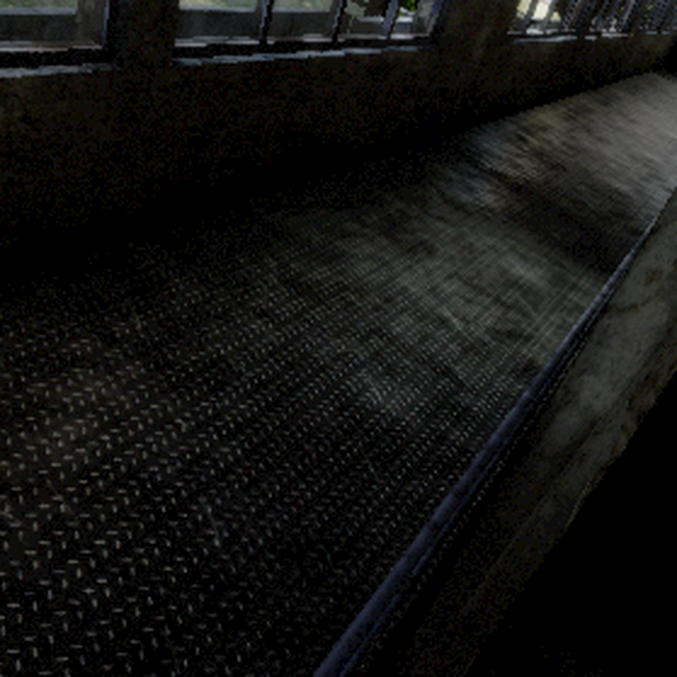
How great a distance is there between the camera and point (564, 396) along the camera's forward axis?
13.1 ft

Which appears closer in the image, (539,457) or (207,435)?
(207,435)

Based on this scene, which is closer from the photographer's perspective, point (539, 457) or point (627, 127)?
point (539, 457)

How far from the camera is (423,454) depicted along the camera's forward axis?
12.8 ft

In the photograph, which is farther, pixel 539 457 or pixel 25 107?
pixel 539 457

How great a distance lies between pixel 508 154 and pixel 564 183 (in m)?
0.72

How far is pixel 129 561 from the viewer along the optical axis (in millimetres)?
2778

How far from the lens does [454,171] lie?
26.6 ft

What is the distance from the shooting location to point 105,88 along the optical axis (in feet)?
13.6

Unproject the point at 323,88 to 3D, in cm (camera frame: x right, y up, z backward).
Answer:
(-6, 168, -607)

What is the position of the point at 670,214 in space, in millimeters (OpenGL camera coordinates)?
(1485, 522, -3522)

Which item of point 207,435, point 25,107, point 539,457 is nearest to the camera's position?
point 207,435

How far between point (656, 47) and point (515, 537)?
1863 cm

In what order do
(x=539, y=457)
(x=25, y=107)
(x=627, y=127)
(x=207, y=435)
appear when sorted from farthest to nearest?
(x=627, y=127) > (x=539, y=457) > (x=25, y=107) > (x=207, y=435)

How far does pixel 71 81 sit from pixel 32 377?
1359mm

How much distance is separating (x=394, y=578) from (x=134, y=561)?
1.10 m

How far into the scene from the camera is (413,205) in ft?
22.6

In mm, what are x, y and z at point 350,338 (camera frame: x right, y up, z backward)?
(86, -38, -4657)

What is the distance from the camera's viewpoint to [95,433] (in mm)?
3310

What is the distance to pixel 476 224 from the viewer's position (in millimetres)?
7044

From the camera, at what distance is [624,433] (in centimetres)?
392

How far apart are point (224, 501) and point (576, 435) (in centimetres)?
194

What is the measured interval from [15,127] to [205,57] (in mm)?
1402
